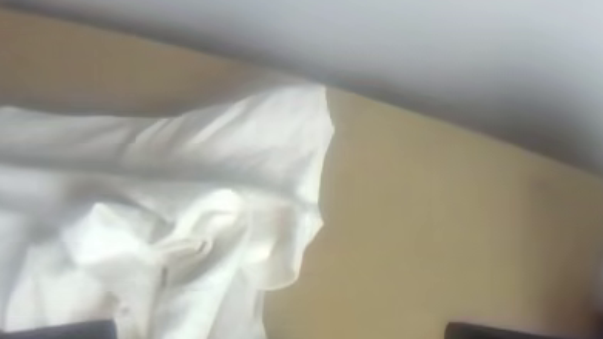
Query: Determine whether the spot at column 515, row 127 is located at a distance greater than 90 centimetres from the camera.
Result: No
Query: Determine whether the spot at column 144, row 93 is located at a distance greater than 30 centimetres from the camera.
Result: Yes
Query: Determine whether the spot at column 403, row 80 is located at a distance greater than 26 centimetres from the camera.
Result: Yes
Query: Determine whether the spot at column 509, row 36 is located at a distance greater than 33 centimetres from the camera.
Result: Yes
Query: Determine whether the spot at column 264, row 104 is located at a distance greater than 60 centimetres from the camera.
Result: No
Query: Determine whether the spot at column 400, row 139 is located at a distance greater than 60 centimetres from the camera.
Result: No
